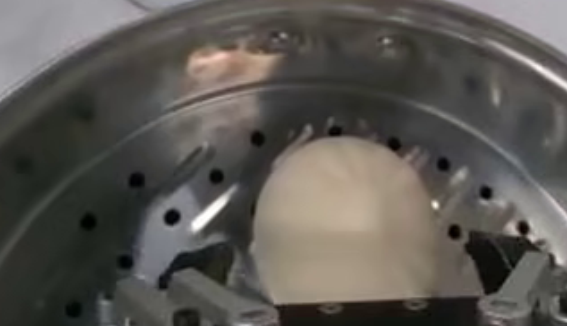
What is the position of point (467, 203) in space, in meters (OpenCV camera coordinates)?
(0.083, 0.018, 0.266)

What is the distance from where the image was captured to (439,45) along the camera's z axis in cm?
21.4

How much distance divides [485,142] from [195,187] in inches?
4.87

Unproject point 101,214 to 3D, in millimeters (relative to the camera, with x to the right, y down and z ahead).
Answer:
(-72, 20, 244)

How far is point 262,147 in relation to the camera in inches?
10.00

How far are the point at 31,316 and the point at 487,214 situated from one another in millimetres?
190

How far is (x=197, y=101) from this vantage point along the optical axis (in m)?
0.258

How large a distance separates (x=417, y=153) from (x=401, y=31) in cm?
6.7

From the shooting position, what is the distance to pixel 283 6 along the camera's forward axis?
0.205 m

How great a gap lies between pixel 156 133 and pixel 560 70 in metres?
0.163

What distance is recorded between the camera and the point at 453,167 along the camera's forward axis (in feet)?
0.860

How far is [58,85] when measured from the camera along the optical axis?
218 millimetres

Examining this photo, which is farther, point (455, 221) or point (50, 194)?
point (455, 221)

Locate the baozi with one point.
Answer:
[344,212]

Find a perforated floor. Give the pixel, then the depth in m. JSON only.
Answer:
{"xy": [65, 291], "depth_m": 0.237}

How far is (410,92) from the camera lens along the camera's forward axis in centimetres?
24.2

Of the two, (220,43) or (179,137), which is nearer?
(220,43)

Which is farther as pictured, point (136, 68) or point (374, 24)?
point (136, 68)

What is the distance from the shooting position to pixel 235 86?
0.826 feet
